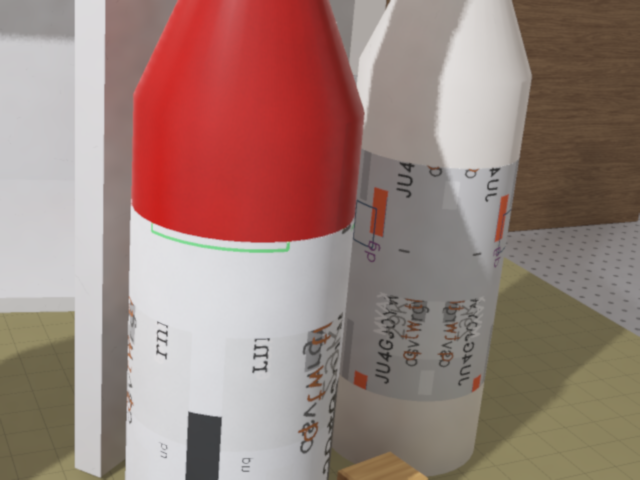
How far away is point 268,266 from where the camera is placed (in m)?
0.30

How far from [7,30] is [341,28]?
34.4 centimetres

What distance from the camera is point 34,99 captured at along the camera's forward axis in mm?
793

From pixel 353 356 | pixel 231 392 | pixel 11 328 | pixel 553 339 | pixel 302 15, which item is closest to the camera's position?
pixel 302 15

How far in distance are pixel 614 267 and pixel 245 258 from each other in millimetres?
2706

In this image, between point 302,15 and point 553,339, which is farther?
point 553,339

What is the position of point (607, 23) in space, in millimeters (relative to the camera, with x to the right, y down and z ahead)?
(884, -665, 2972)

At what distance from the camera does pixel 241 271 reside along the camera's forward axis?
29.8 cm

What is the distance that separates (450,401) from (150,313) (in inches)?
7.11

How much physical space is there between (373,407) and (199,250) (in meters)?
0.18

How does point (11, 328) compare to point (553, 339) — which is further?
point (553, 339)

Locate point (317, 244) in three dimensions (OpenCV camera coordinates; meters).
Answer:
(-0.001, 0.001, 0.306)

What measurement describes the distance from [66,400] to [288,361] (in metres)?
0.22

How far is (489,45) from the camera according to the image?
1.299 ft

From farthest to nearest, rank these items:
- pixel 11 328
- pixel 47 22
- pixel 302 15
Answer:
pixel 47 22
pixel 11 328
pixel 302 15

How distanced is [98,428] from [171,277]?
14.3 centimetres

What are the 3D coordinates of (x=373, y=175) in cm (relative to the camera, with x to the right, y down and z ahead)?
(2.3, -2.8, 41.8)

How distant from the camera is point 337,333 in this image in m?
0.33

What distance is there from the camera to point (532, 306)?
2.186ft

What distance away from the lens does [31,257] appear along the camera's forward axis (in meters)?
0.65

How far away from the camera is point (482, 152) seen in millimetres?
405

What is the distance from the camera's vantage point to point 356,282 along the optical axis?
1.435 feet
